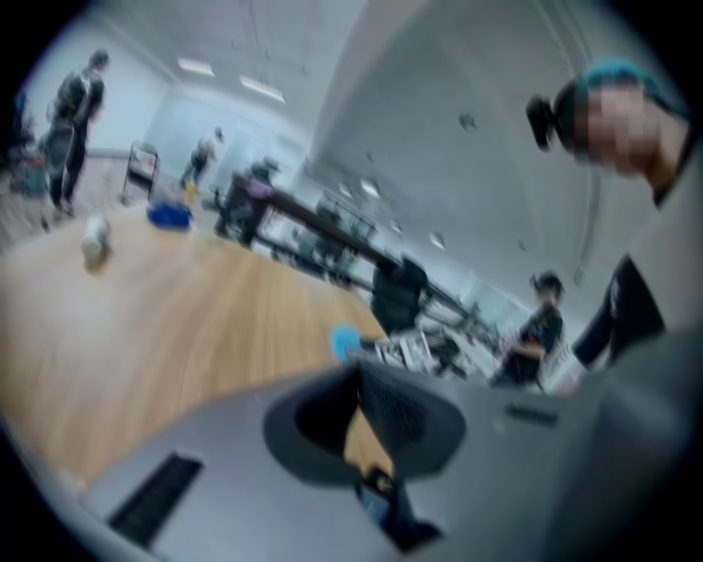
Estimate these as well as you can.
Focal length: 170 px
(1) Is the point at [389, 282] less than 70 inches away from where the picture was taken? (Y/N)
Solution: Y
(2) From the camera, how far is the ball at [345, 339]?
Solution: 18 inches
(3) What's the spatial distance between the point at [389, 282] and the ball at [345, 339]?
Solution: 20 inches
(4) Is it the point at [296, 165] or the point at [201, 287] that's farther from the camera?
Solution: the point at [296, 165]
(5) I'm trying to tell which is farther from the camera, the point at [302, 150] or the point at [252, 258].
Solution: the point at [302, 150]
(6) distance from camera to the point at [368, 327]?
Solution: 26 inches
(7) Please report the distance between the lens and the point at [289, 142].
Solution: 152 inches
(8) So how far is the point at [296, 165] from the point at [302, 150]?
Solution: 19 inches
